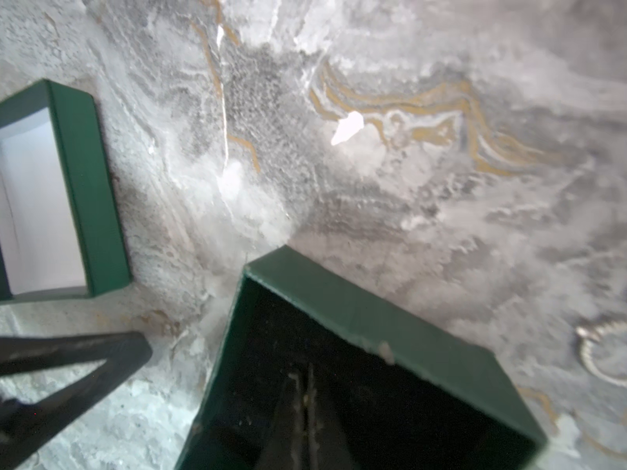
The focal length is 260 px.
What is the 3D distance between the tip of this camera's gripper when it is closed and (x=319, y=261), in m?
0.041

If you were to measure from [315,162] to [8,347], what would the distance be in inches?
5.08

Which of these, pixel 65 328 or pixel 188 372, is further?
pixel 65 328

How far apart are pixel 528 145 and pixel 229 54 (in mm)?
109

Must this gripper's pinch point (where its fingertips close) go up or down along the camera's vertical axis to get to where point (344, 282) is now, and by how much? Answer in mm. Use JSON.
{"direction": "up", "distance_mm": 33}

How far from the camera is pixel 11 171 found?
144 millimetres

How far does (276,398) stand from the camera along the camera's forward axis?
4.33 inches

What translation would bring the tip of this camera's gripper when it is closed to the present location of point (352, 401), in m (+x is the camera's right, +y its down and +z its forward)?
(0.017, 0.010, 0.007)

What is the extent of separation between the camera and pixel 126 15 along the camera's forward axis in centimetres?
11.3

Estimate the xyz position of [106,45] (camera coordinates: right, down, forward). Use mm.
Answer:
(-95, -81, 117)

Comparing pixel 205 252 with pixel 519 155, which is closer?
pixel 519 155

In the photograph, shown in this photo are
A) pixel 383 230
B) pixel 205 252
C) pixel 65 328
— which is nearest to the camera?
pixel 383 230

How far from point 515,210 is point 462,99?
0.037 m

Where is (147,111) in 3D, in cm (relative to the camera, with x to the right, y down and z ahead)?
(-7.4, -5.2, 11.6)

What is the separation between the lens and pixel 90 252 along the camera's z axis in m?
0.111

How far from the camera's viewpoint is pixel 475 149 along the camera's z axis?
85 millimetres

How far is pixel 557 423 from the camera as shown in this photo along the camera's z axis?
89 mm

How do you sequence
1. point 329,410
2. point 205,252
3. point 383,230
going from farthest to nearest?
point 205,252
point 383,230
point 329,410

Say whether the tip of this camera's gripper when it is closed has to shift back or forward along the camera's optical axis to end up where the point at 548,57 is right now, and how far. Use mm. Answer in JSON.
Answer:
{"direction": "back", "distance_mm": 19}

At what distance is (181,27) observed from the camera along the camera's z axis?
0.106 metres

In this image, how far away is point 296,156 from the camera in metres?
0.100

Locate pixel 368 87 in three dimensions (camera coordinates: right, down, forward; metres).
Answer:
(0.019, -0.048, 0.091)

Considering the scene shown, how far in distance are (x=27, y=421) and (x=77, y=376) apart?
0.058 meters

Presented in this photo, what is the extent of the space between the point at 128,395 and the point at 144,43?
165mm

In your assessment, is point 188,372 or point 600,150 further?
point 188,372

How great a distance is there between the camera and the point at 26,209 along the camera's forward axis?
14.4 cm

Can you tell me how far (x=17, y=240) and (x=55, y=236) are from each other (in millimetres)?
33
